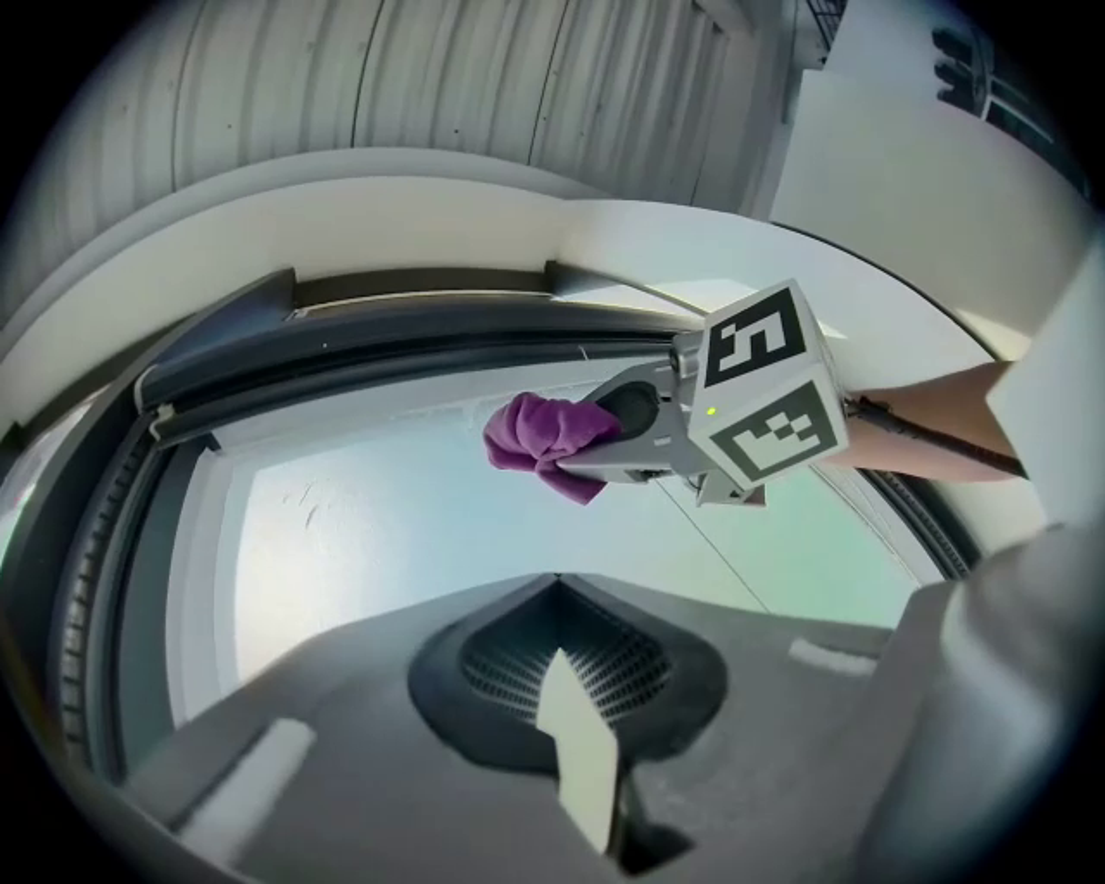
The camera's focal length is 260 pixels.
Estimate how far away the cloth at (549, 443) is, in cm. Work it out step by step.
True size ≈ 6.4 cm
Edges: (536, 476), (568, 401)
Size in the image = √((568 - 536)² + (476 - 401)²) = 82 px
Distance = focal length · true size / size in the image = 260 · 6.4 / 82 = 20.3 cm
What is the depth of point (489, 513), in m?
0.195
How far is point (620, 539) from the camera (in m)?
0.202
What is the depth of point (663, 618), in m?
0.064
